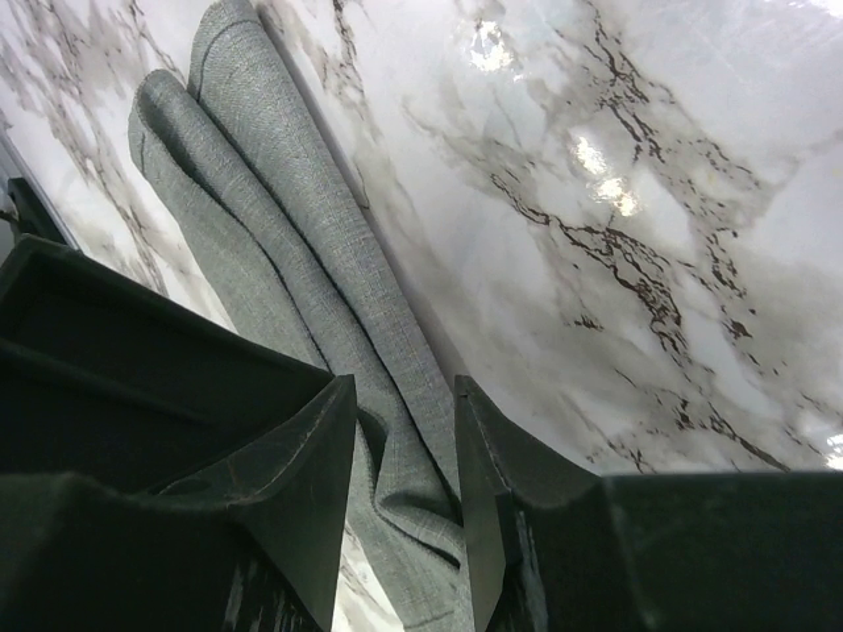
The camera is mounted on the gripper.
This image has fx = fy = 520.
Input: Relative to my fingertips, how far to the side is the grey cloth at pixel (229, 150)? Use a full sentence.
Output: Relative to the jaws, the side-to-side position of the grey cloth is 6.6 cm to the left.
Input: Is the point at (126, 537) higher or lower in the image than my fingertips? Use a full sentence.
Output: In the image, the point at (126, 537) appears lower than the fingertips.
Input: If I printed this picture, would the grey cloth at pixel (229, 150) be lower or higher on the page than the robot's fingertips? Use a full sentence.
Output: In the picture, the grey cloth at pixel (229, 150) appears higher than the robot's fingertips.
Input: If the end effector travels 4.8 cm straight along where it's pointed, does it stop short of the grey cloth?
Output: yes
